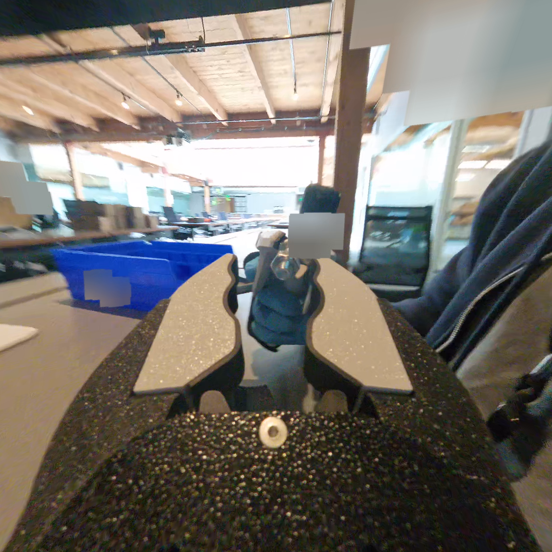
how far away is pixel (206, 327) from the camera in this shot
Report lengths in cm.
7.9 cm
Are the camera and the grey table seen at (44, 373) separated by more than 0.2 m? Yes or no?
Yes
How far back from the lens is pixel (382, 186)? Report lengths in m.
4.812 m
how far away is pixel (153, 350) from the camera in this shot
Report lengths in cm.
7.1 cm
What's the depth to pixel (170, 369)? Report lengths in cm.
6.5 cm
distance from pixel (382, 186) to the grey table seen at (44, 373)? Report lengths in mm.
5542 mm
